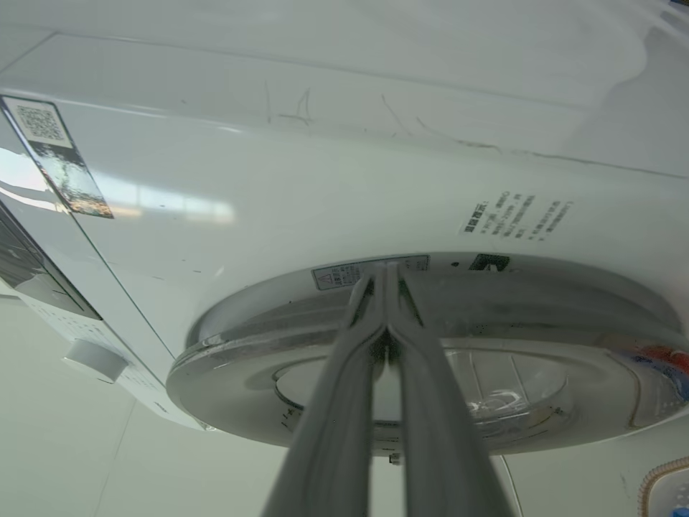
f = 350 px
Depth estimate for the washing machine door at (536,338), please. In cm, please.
18
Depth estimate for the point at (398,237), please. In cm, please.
19
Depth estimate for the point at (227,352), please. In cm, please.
22
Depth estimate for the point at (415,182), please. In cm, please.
16
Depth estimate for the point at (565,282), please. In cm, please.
21
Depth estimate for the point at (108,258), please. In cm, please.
23
